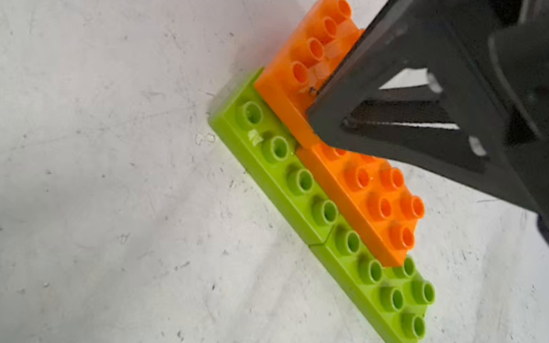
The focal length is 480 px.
Question: depth from camera for the green bricks at (x=276, y=147)
In millimetres, please.
Answer: approximately 180 millimeters

Question: Could you estimate how far point (x=518, y=82) is from the camera? In millimetres, please.
Answer: approximately 78 millimeters

Question: Work out how far point (x=311, y=186) is from the camera's viewpoint. In millimetres, please.
Answer: approximately 184 millimeters

Question: I wonder if point (x=447, y=280) is further away from the camera than point (x=208, y=115). (yes/no)
Answer: yes

Question: How far is point (x=0, y=131) from where the picture was taken? In millimetres, please.
Answer: approximately 125 millimeters

Question: Quick one: depth of point (x=14, y=17)? In millimetres, please.
Answer: approximately 131 millimeters

Question: In three-dimensional space, how far apart are the green bricks at (x=276, y=147) and point (x=311, y=186)? In millimetres, please.
Answer: approximately 19 millimeters

